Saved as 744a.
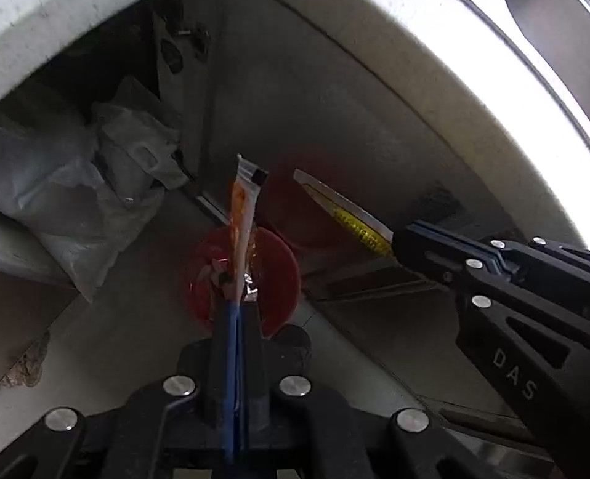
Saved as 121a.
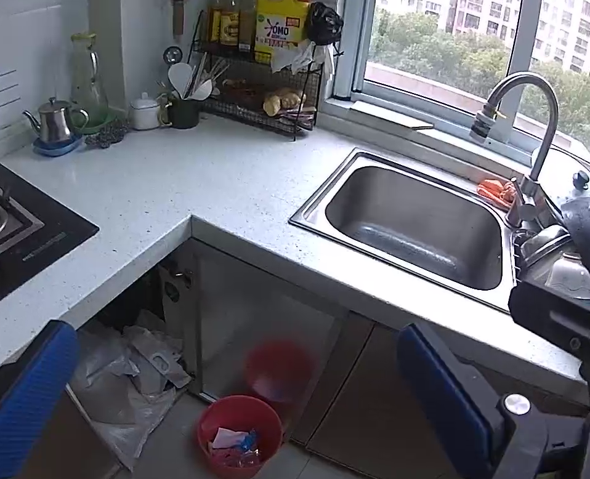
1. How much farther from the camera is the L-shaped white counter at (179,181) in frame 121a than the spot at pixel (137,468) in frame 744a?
67.7 centimeters
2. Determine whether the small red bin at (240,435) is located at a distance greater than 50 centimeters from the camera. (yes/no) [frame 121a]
yes
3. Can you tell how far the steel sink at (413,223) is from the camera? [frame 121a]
96.3 centimeters
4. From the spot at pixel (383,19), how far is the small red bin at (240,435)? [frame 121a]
127.0 centimeters
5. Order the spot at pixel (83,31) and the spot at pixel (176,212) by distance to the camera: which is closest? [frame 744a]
the spot at pixel (83,31)
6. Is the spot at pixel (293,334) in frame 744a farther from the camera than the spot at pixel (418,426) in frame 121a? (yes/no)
yes
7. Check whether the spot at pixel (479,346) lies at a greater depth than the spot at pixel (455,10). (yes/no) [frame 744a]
no
